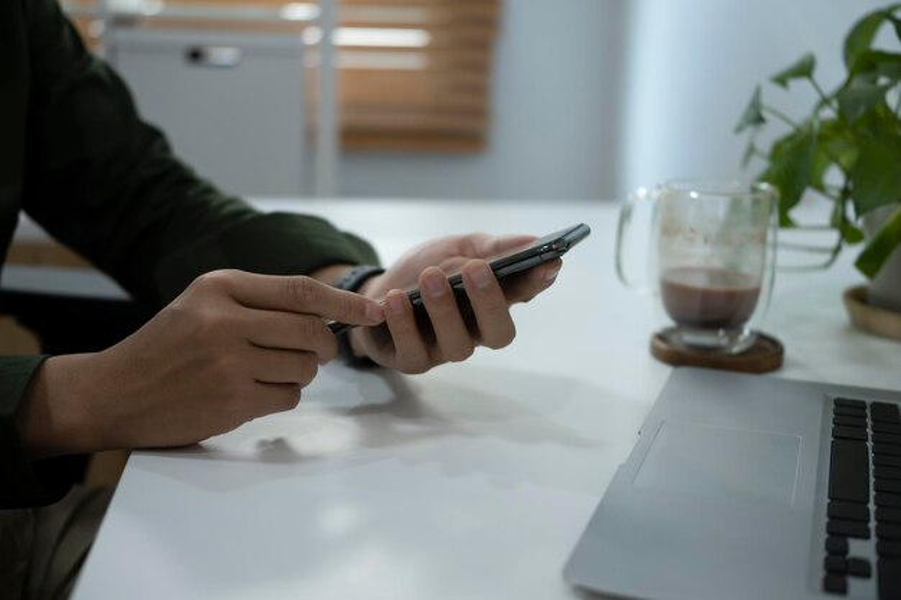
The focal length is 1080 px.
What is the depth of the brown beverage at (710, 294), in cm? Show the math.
Opposite edges: (661, 296), (757, 301)
Physical size ≈ 7.6 cm
Apparent size = √((757 − 661)² + (301 − 296)²) = 96 px
Depth = focal length × physical size ÷ apparent size = 1080 × 7.6 ÷ 96 = 85.5 cm
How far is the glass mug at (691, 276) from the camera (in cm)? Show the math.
Opposite edges: (696, 180), (696, 347)
Physical size ≈ 13.1 cm
Apparent size = 347 − 180 = 167 px
Depth = focal length × physical size ÷ apparent size = 1080 × 13.1 ÷ 167 = 84.7 cm
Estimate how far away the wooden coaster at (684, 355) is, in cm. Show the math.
Opposite edges: (650, 349), (784, 353)
Physical size ≈ 10.3 cm
Apparent size = √((784 − 650)² + (353 − 349)²) = 134 px
Depth = focal length × physical size ÷ apparent size = 1080 × 10.3 ÷ 134 = 83.0 cm
